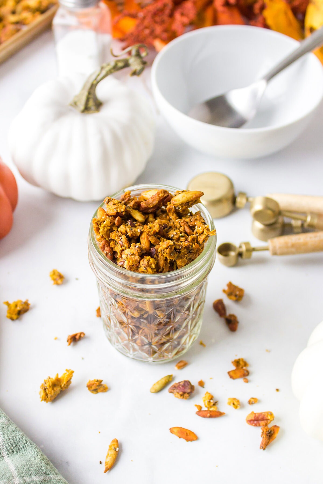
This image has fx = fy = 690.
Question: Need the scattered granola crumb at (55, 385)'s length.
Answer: 0.026 m

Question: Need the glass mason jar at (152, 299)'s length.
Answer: 0.102 m

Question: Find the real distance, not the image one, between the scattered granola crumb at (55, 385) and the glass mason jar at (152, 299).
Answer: 0.088 m

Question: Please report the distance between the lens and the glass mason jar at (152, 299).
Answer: 0.378 m

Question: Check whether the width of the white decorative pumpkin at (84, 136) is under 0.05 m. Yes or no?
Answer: No

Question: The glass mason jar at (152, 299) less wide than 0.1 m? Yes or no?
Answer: Yes

